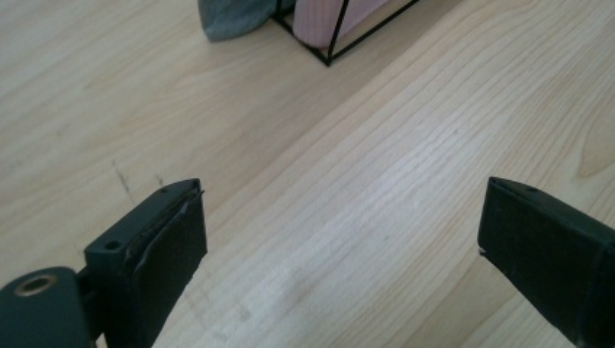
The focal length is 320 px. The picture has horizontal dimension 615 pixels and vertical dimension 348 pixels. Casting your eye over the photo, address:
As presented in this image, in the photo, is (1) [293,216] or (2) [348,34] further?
(2) [348,34]

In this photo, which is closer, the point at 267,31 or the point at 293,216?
the point at 293,216

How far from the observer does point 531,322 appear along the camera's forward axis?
0.15m

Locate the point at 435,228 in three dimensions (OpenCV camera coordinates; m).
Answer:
(0.070, 0.030, 0.171)

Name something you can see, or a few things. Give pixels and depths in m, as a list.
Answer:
- stand [329, 50]: 0.220 m

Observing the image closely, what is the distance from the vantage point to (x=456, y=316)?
0.501 feet

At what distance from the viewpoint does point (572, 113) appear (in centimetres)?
18.8

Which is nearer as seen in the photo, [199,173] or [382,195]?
[382,195]

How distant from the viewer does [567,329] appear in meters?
0.07

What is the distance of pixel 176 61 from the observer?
24.7cm

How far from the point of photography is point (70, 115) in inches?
9.38

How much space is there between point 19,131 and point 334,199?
0.25 meters

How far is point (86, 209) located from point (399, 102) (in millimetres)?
216

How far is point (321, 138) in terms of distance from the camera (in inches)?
7.98

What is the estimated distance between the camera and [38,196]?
0.696ft

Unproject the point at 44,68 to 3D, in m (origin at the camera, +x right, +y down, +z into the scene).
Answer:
(-0.222, -0.089, 0.263)

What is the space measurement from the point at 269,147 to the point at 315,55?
80 mm

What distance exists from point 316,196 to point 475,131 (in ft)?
0.34
